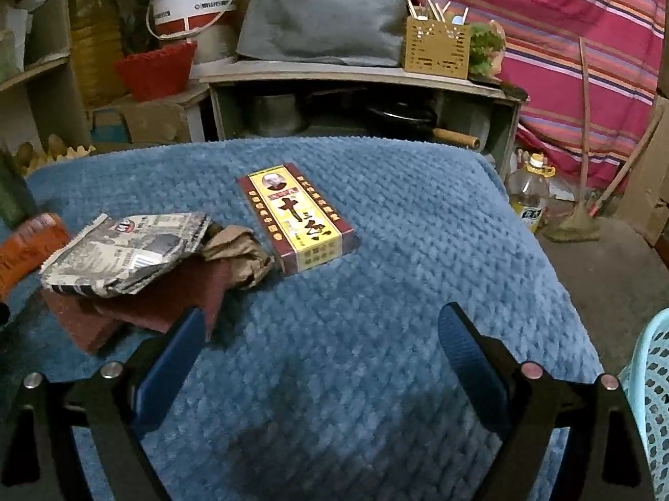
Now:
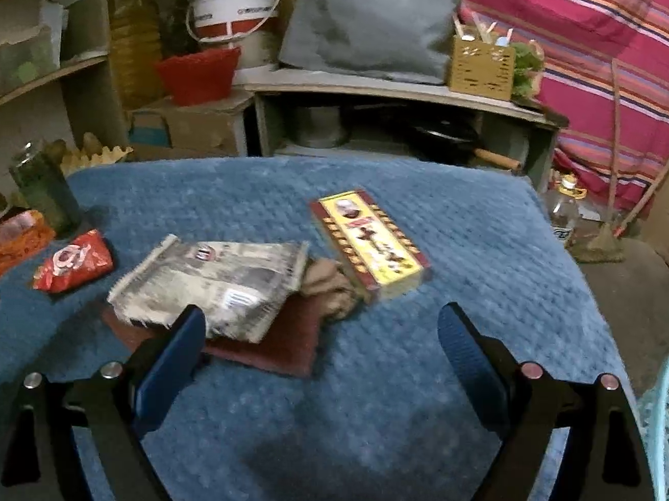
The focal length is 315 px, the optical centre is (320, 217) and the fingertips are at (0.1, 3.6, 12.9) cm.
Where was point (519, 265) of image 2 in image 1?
[458, 231]
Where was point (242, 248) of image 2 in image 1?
[157, 219]
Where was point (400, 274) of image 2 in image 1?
[317, 240]
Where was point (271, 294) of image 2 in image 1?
[171, 257]
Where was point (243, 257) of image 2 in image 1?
[157, 226]
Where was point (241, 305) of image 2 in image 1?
[141, 266]
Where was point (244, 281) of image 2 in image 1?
[149, 246]
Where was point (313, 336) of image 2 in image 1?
[215, 301]
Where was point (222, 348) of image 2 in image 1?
[126, 311]
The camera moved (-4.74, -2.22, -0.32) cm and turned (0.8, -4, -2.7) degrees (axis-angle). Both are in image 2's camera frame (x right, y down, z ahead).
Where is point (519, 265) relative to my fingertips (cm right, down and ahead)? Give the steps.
Same point in image 1: (458, 231)
Lens distortion: too large to triangulate
Depth by eye ≈ 24.4 cm
Right of the camera ≈ 18.2 cm
Down from the camera ≈ 4.4 cm
Offset = (right, down, depth) - fingertips = (18.2, 4.4, 24.4) - (0.1, 3.6, 12.9) = (18.1, 0.8, 11.5) cm
Between the fingers? no
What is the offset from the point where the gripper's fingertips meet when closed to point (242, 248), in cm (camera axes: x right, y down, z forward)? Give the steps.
Same point in image 1: (157, 219)
Lens distortion: too large to triangulate
Depth by eye ≈ 21.1 cm
Right of the camera = (x - centre x) * depth / focal length = (242 - 320) * 21.1 / 315 = -5.2 cm
Down from the camera = (y - centre y) * depth / focal length = (248 - 217) * 21.1 / 315 = 2.1 cm
Offset = (right, down, depth) - fingertips = (-5.2, 2.1, 21.1) - (0.1, 3.6, 12.9) = (-5.3, -1.5, 8.2) cm
Between the fingers? no
